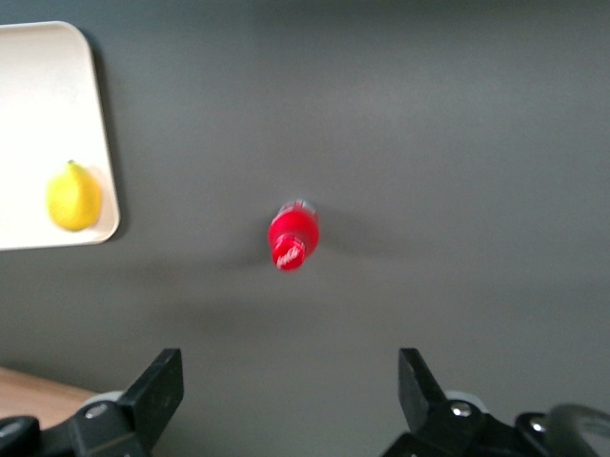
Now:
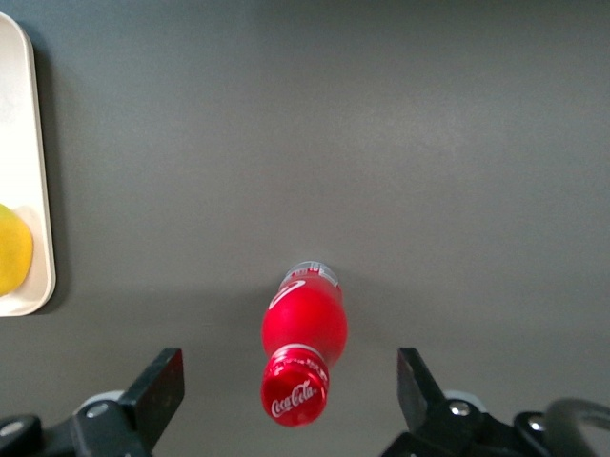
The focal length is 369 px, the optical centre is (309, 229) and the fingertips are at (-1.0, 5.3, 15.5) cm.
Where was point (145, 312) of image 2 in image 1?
[183, 238]
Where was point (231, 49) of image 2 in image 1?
[235, 47]
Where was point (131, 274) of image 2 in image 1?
[172, 212]
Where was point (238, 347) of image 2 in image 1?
[249, 258]
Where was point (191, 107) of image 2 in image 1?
[207, 91]
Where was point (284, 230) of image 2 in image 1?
[278, 177]
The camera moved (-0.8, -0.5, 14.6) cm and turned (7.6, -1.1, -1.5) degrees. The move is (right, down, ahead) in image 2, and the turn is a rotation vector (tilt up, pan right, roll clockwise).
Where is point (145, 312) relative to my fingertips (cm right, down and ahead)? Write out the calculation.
Match in image 1: (183, 238)
Lens distortion: small
With the camera's turn undone = (183, 238) rotated by (-7.6, 1.1, 1.5) degrees = (189, 284)
Parallax in x = 189 - 145 = 44 px
Pixels from centre = 189 - 309 = -120 px
Depth = (focal length * move right - pixels from centre * move ahead) / parallax = (369 * (-0.8) - (-120) * 14.6) / 44 = (-295.2 - (-1752)) / 44 = 1456.8 / 44 = 33.1 cm
Right of the camera: about -14.9 cm
Down from the camera: about 7.6 cm
Offset = (right, down, depth) - fingertips = (-14.9, 7.6, 33.1) - (-1.0, 5.3, 15.5) = (-13.9, 2.3, 17.6) cm
Is that point where the fingertips would close? no
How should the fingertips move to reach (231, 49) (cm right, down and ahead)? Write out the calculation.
Match in image 1: (235, 47)
Lens distortion: small
With the camera's turn undone = (235, 47) rotated by (-7.6, 1.1, 1.5) degrees = (250, 103)
Parallax in y = 103 - 49 = 54 px
Pixels from centre = 103 - 229 = -126 px
Depth = (focal length * move down - pixels from centre * move ahead) / parallax = (369 * (-0.5) - (-126) * 14.6) / 54 = (-184.5 - (-1839.6)) / 54 = 1655.1 / 54 = 30.6 cm
Right of the camera: about -6.6 cm
Down from the camera: about -15.1 cm
Offset = (right, down, depth) - fingertips = (-6.6, -15.1, 30.6) - (-1.0, 5.3, 15.5) = (-5.6, -20.4, 15.1) cm
Is that point where the fingertips would close? no
